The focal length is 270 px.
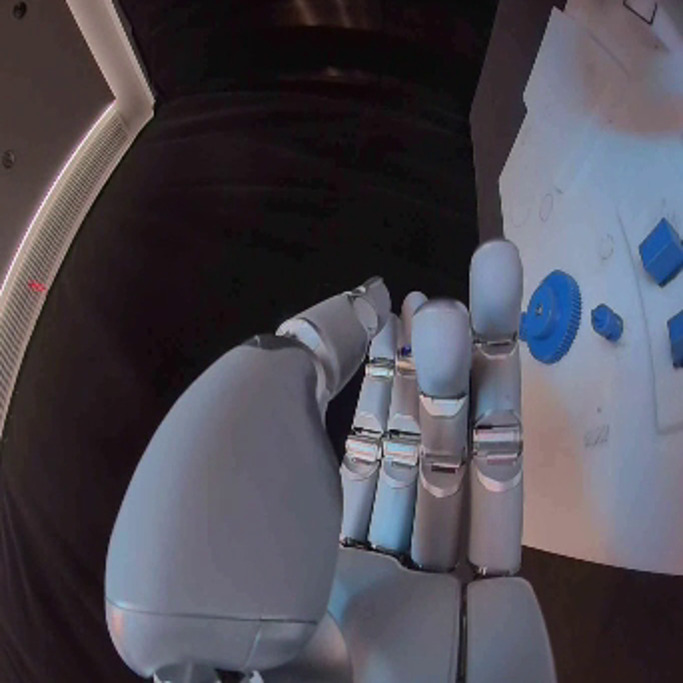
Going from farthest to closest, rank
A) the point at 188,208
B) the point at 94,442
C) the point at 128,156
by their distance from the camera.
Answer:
1. the point at 128,156
2. the point at 188,208
3. the point at 94,442

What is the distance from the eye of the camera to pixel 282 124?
39.31 inches

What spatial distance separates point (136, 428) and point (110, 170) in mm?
1232

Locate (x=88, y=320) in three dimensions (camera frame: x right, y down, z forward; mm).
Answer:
(-881, -93, 698)

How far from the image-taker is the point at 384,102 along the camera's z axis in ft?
3.480

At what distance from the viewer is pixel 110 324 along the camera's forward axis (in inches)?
27.10

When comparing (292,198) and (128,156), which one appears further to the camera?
(128,156)

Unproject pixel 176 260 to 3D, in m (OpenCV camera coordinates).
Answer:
(-0.515, -0.221, 0.756)

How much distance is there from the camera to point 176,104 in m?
1.189

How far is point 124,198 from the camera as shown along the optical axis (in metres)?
0.912

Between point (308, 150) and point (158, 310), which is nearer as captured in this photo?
point (158, 310)

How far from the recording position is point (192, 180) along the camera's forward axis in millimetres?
897

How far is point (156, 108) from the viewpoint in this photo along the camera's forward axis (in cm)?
121.8

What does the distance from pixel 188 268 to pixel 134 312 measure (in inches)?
8.31

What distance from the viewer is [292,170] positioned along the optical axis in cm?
87.9

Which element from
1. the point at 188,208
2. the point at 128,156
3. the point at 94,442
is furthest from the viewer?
the point at 128,156

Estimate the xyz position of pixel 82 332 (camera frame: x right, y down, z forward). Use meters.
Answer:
(-0.900, -0.060, 0.683)

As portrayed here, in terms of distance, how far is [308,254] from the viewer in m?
0.744

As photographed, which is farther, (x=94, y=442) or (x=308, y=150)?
(x=308, y=150)

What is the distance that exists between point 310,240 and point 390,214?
0.830ft

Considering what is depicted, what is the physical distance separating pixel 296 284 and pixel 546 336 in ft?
1.998

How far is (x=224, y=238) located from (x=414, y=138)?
2.544 ft

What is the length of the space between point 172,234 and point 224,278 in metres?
0.298
